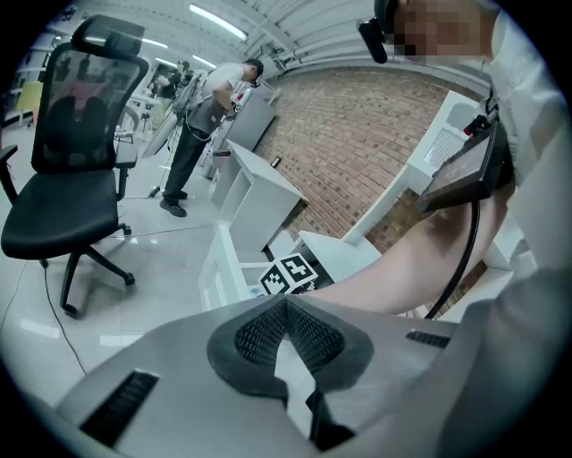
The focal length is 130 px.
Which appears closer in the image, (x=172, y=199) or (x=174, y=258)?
(x=174, y=258)

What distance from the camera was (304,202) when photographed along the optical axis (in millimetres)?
1273

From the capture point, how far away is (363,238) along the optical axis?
80.3cm

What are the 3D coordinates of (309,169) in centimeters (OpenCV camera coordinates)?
(24.6, -58.8, 127.7)

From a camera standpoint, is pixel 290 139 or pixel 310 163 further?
pixel 290 139

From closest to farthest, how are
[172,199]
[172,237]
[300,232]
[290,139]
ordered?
[300,232]
[172,237]
[172,199]
[290,139]

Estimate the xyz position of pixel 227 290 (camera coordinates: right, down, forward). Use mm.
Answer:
(-94, 101, 199)

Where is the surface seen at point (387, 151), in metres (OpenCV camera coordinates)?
(0.764, -0.573, 0.787)

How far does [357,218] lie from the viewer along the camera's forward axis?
921 mm

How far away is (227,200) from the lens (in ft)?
3.871

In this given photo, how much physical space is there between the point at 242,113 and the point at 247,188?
54.95 inches

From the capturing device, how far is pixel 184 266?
31.20 inches

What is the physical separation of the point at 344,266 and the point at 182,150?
4.345ft

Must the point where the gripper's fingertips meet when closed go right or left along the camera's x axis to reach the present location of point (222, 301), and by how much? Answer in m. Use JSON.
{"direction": "left", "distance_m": 0.120}

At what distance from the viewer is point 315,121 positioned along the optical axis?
1.309m

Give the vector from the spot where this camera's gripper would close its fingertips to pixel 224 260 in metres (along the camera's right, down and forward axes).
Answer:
(-0.108, 0.001, 0.101)

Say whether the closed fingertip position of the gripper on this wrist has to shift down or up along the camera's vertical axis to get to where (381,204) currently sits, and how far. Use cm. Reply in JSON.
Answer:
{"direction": "up", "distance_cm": 17.7}

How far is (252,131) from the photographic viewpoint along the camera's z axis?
183.9 centimetres

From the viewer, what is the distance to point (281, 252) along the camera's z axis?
132.7 cm

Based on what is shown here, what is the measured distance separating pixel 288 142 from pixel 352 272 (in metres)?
1.705

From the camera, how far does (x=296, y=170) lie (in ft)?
4.598

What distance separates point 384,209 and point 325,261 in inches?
25.37

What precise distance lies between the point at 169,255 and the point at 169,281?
208 mm

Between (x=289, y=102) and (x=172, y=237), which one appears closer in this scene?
(x=172, y=237)

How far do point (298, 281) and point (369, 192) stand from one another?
3.101 ft

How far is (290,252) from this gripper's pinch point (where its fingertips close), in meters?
0.357

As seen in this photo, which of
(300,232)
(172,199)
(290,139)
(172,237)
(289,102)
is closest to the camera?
(300,232)
